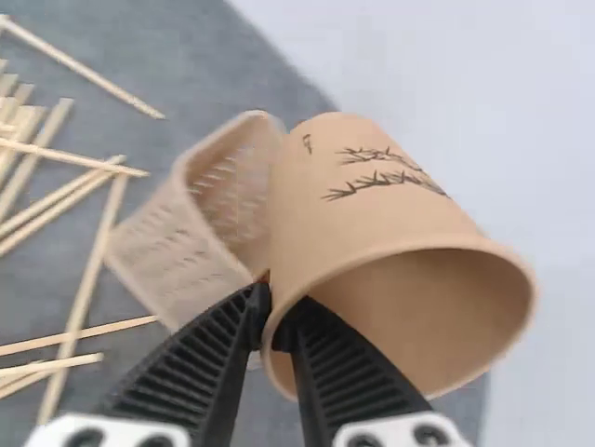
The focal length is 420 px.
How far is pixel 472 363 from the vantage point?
140 millimetres

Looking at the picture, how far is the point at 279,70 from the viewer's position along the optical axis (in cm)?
48.7

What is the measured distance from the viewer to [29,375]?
27.0 cm

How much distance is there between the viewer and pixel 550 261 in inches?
23.59

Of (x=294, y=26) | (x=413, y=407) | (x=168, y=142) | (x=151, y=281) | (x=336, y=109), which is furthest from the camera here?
(x=336, y=109)

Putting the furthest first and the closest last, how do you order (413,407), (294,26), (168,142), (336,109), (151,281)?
1. (336,109)
2. (294,26)
3. (168,142)
4. (151,281)
5. (413,407)

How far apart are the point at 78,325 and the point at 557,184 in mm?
506

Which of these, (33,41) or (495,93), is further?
(495,93)

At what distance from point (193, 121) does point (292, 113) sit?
12.7 centimetres

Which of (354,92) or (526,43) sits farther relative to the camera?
(354,92)

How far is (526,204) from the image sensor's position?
528mm

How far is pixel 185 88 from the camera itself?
1.328 feet

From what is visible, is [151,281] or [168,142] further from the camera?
[168,142]

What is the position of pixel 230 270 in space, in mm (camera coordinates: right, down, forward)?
(-40, 24, 220)

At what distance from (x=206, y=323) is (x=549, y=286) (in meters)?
0.631

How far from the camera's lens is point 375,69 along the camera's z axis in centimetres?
44.5

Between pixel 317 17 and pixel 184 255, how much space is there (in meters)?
0.298

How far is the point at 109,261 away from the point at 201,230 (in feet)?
0.468

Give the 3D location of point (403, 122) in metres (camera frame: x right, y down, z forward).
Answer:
(0.113, -0.117, 0.485)

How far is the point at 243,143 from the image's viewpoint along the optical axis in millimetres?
262

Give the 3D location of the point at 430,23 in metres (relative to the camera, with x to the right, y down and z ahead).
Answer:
(0.116, -0.186, 0.391)

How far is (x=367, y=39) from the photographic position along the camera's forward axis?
1.385 feet

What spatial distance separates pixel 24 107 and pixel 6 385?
197 millimetres
